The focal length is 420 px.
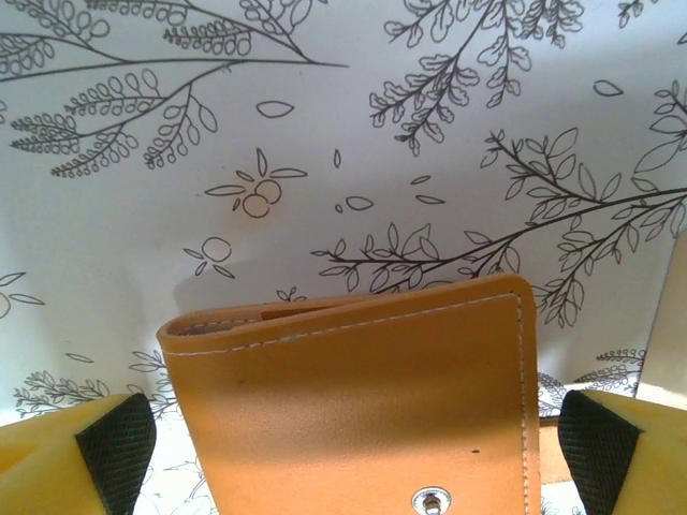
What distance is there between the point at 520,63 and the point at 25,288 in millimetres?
109

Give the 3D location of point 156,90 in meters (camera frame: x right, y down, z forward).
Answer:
(-0.034, -0.030, 0.075)

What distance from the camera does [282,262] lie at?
0.289 ft

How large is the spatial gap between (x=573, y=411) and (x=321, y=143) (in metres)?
0.08

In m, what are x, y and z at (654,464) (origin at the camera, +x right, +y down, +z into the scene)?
(0.048, 0.032, 0.065)

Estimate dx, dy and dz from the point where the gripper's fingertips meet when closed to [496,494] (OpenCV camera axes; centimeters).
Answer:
(3.3, 2.0, 0.2)

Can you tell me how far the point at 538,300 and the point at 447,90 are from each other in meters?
0.05

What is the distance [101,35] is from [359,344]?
7.1 centimetres

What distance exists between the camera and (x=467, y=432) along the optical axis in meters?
0.09

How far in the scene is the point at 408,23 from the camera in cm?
7.1

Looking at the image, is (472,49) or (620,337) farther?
(620,337)

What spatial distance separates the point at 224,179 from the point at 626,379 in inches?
4.12

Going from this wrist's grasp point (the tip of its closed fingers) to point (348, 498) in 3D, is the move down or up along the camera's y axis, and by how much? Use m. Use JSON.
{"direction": "down", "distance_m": 0.019}

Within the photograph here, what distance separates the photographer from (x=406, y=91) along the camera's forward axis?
7.6cm

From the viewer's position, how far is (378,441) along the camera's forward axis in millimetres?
87

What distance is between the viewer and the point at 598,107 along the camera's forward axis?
0.254 ft

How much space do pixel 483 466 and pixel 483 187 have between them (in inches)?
2.40

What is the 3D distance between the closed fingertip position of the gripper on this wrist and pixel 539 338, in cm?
4.6

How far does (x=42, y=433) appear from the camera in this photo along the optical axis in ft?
0.23

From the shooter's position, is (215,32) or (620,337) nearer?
(215,32)

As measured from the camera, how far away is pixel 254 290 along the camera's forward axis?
9.0 cm

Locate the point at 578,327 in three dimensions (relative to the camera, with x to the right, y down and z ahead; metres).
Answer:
(0.053, 0.016, 0.096)

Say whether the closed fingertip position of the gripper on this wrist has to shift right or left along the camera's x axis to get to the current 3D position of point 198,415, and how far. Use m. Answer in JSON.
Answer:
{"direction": "left", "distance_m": 0.032}

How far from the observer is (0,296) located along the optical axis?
0.09 m
